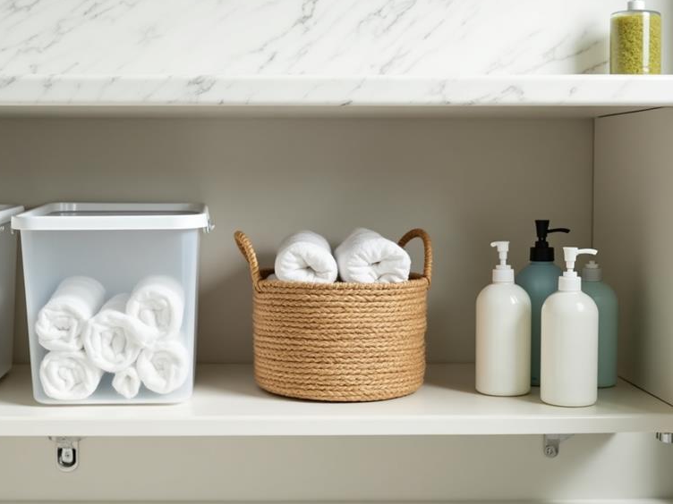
is the woven jute basket closer than 3 ft to the camera
True or false?

False.

How long would a straight line from the woven jute basket at <340, 333> to the teal pump bottle at <540, 287> be? I need it in feet.

1.0 ft.

How far does the camera sit from the teal pump bottle at <540, 287>? I need it in feet.

5.9 ft.

Tell me how much more distant point <247, 147> is than point <97, 322>. I need it in feet.

0.9 ft.

